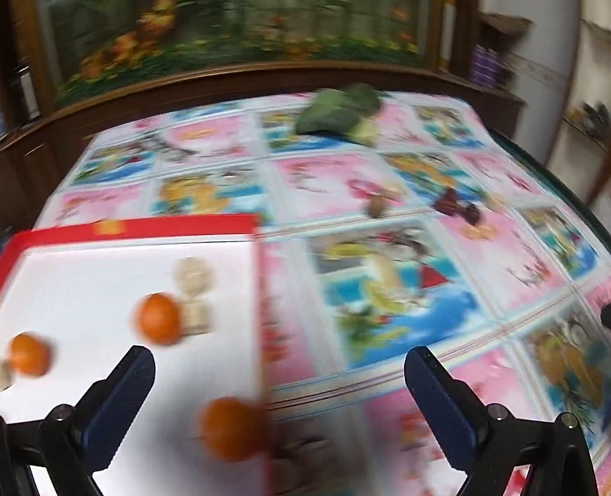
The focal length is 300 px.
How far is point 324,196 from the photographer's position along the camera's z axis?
0.983 ft

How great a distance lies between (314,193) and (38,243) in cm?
29.0

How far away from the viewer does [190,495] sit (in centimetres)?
10.3

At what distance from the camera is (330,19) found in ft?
3.25

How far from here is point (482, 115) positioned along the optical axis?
1.16 metres

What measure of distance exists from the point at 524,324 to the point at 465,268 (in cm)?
7.3

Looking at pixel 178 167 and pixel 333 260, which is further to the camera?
pixel 178 167

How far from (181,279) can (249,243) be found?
0.07m

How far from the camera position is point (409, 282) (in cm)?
22.1

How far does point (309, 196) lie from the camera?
0.30 metres

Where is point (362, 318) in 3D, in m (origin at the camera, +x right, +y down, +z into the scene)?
(0.039, 0.047, 0.197)

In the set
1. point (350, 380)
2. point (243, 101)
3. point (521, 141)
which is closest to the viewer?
point (350, 380)

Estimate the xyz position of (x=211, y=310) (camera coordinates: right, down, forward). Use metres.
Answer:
(-0.063, 0.041, 0.190)

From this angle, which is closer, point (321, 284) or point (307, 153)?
point (321, 284)

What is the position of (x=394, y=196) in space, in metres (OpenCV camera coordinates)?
(0.095, -0.055, 0.306)

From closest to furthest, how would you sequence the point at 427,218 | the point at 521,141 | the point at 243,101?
the point at 427,218
the point at 243,101
the point at 521,141

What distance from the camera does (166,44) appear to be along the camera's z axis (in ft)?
2.84

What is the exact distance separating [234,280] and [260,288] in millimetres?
19

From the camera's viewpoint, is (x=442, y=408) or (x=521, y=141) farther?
(x=521, y=141)

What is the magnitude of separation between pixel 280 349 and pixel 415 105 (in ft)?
1.65

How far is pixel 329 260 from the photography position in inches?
9.24

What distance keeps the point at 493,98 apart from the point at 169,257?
5.069 ft

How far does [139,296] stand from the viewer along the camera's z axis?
190 mm
